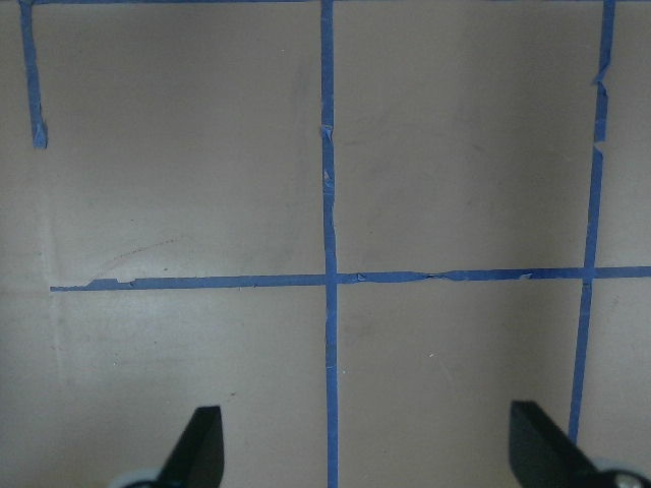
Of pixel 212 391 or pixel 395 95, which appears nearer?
pixel 395 95

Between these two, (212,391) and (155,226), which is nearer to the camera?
(155,226)

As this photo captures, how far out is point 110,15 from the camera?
0.378 metres

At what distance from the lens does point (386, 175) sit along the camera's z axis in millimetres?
410

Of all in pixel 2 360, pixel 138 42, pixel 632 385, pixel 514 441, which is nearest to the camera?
pixel 514 441

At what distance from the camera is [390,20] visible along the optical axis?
38.7 cm

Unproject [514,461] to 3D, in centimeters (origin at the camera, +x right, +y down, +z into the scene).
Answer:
(5.6, 6.7, 14.3)

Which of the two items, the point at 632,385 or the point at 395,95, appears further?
the point at 632,385

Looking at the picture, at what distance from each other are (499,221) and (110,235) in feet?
1.130

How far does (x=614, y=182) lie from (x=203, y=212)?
1.199ft

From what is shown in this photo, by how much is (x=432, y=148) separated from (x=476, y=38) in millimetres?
97

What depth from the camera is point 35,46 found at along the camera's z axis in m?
0.380

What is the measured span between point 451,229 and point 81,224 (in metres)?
0.324

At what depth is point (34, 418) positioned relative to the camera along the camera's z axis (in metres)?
0.439

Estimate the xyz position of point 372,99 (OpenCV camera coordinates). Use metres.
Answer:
(0.035, -0.120, 0.398)

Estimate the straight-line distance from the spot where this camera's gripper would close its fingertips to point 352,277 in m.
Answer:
0.268

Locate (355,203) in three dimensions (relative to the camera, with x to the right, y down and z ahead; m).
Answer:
(0.021, -0.033, 0.414)

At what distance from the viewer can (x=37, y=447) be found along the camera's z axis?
0.445 m

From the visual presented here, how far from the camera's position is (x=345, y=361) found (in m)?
0.440

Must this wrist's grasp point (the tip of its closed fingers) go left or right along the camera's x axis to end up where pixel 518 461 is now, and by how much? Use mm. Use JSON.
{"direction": "right", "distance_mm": 45}

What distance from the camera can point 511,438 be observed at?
5.72 inches

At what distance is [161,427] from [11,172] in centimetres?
26.5

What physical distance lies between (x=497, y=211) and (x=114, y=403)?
395 millimetres

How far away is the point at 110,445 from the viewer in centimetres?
44.7

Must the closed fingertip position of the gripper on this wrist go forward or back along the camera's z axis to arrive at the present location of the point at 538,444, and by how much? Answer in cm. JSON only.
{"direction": "back", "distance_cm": 3.4}

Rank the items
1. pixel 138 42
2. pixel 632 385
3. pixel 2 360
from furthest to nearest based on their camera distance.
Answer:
pixel 632 385, pixel 2 360, pixel 138 42

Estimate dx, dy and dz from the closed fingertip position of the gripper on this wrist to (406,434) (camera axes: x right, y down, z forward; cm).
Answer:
(6.2, 12.9, 29.7)
